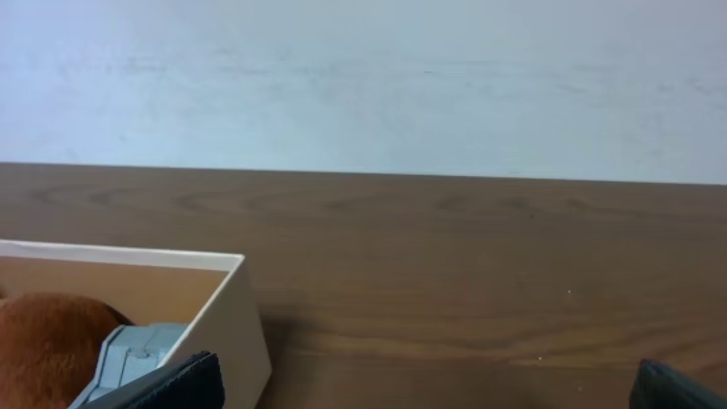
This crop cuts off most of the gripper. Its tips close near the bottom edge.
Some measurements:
| the brown plush L/R of the fingertips | Left |
| axial distance tip to the brown plush | 4.7 inches |
